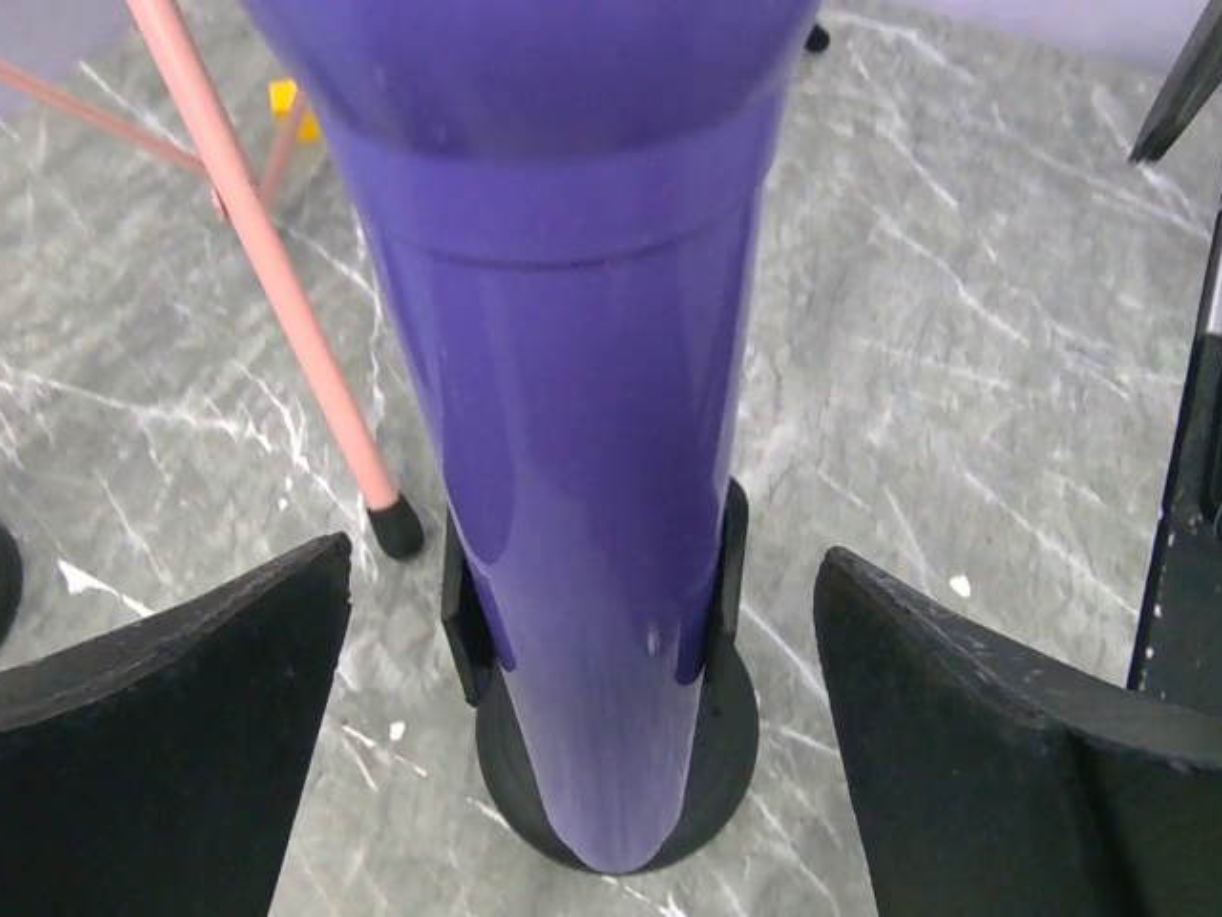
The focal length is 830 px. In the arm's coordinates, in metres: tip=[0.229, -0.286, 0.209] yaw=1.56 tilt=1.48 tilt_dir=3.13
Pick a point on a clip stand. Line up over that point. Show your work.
Clip stand: at (709, 774)
Spot straight below the gripper: (602, 796)
Offset right in the picture ≈ 0.040 m
Offset up in the picture ≈ 0.005 m
Picture right, in the arm's axes = (cos(yaw), sin(yaw)) = (cos(1.56), sin(1.56)) = (0.011, 1.000)
Picture up, in the arm's axes = (-sin(yaw), cos(yaw)) = (-1.000, 0.011)
Move = offset right · picture right + offset up · picture up = 0.040 · (0.011, 1.000) + 0.005 · (-1.000, 0.011) = (-0.005, 0.040) m
New position = tip + move = (0.229, -0.286) + (-0.005, 0.040) = (0.224, -0.246) m
Length of the move = √((-0.005)² + 0.040²) = 0.040 m
Lined up to begin with (within 0.02 m)? 0.040 ≥ 0.02, so no
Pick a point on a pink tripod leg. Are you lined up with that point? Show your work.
Pink tripod leg: at (203, 109)
Spot straight below the gripper: (602, 796)
Offset right in the picture ≈ -0.137 m
Offset up in the picture ≈ 0.186 m
Picture right, in the arm's axes = (cos(yaw), sin(yaw)) = (cos(1.56), sin(1.56)) = (0.011, 1.000)
Picture up, in the arm's axes = (-sin(yaw), cos(yaw)) = (-1.000, 0.011)
Move = offset right · picture right + offset up · picture up = -0.137 · (0.011, 1.000) + 0.186 · (-1.000, 0.011) = (-0.188, -0.135) m
New position = tip + move = (0.229, -0.286) + (-0.188, -0.135) = (0.041, -0.421) m
Length of the move = √((-0.188)² + (-0.135)²) = 0.231 m
Lined up (within 0.02 m)? 0.231 ≥ 0.02, so no
